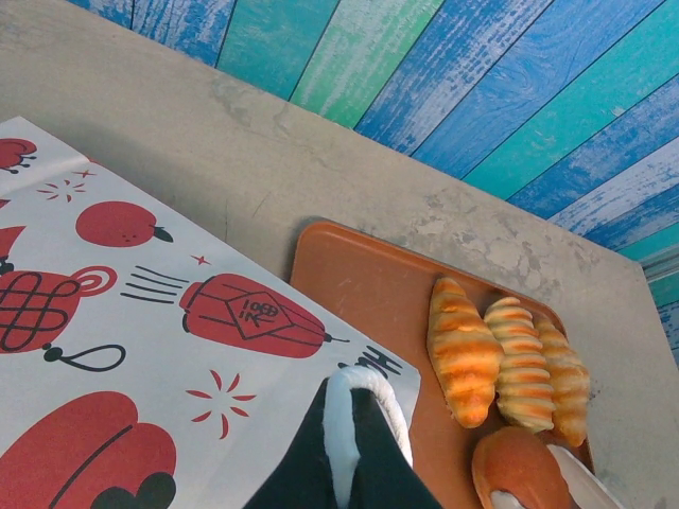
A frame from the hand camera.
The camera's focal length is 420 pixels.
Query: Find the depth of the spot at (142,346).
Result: 20.2 cm
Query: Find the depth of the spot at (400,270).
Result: 46.1 cm
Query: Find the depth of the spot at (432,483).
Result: 36.7 cm
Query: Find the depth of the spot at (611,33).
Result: 44.0 cm
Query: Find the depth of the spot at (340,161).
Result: 49.9 cm
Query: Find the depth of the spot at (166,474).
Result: 16.7 cm
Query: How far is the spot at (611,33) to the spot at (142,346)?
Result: 53.6 cm
